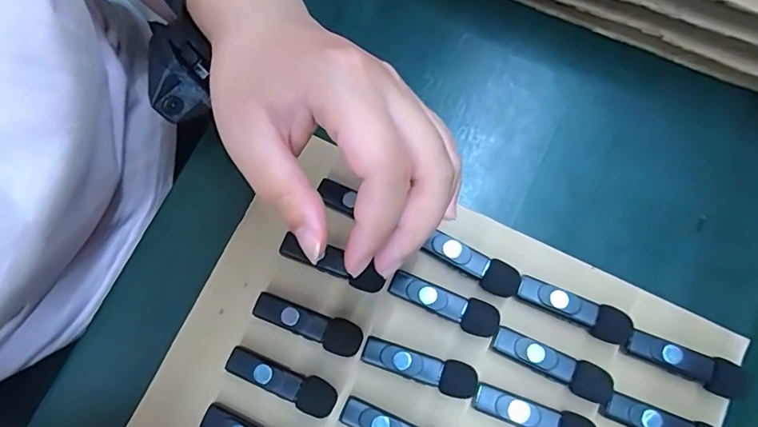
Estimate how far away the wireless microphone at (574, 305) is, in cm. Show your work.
Edge pixels: (521, 280), (631, 335)
Actual size parallel to the image plane ≈ 7.0 cm
Size in pixels = sqrt((631 - 521)^2 + (335 - 280)^2) = 123 px
Focal length ≈ 480 px
Depth = focal length * actual size / size in pixels = 480 * 7.0 / 123 = 27.3 cm
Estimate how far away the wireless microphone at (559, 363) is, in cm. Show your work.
Edge pixels: (495, 335), (613, 394)
Actual size parallel to the image plane ≈ 7.3 cm
Size in pixels = sqrt((613 - 495)^2 + (394 - 335)^2) = 132 px
Depth = focal length * actual size / size in pixels = 480 * 7.3 / 132 = 26.5 cm
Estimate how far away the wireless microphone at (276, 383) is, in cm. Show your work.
Edge pixels: (231, 352), (333, 407)
Actual size parallel to the image plane ≈ 6.5 cm
Size in pixels = sqrt((333 - 231)^2 + (407 - 352)^2) = 116 px
Depth = focal length * actual size / size in pixels = 480 * 6.5 / 116 = 26.9 cm
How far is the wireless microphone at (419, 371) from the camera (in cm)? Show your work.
Edge pixels: (363, 348), (477, 386)
Actual size parallel to the image plane ≈ 6.8 cm
Size in pixels = sqrt((477 - 363)^2 + (386 - 348)^2) = 120 px
Depth = focal length * actual size / size in pixels = 480 * 6.8 / 120 = 27.2 cm
